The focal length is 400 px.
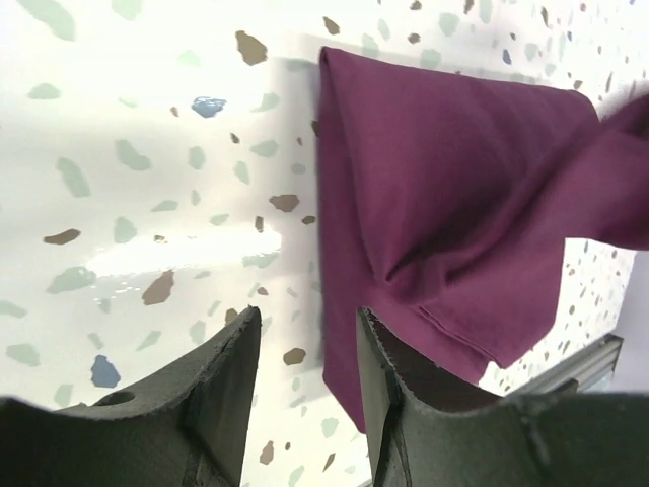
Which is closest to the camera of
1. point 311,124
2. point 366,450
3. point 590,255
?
point 311,124

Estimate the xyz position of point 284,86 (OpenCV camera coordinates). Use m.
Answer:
(-0.027, -0.093, 0.229)

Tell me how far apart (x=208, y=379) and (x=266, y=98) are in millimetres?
181

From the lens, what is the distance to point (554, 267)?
14.66 inches

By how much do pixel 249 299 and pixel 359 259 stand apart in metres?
0.07

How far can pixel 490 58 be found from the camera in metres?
0.33

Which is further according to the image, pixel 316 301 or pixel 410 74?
pixel 316 301

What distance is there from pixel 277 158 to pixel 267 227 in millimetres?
43

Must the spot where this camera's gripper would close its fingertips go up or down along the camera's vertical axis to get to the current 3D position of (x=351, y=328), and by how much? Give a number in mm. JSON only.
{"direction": "down", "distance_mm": 31}

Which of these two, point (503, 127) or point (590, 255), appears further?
point (590, 255)

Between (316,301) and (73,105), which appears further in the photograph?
(316,301)

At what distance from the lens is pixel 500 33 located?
0.33 metres

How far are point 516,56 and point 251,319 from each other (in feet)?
1.15

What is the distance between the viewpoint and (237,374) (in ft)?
0.34

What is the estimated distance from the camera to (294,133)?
0.790 feet

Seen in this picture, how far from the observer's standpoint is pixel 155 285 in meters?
0.21

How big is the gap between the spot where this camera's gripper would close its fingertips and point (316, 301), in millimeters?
139

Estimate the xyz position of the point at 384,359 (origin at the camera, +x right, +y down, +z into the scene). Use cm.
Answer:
(1.3, 2.7, 9.4)

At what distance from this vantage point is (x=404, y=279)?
0.793 feet

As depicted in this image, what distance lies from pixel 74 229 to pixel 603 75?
0.55 meters

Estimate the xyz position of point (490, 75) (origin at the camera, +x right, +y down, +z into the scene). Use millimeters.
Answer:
(136, -146, 335)

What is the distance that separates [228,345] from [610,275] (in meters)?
0.74

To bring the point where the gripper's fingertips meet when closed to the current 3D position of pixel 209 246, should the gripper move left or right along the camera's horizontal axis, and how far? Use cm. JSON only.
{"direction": "left", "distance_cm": 6.2}

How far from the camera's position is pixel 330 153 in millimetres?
240

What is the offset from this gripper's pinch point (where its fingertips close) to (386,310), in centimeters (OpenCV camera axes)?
(4.3, 1.5, 9.7)

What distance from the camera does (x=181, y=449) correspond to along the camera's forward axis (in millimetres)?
63

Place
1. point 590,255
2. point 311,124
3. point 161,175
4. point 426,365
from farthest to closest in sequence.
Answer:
point 590,255
point 311,124
point 161,175
point 426,365
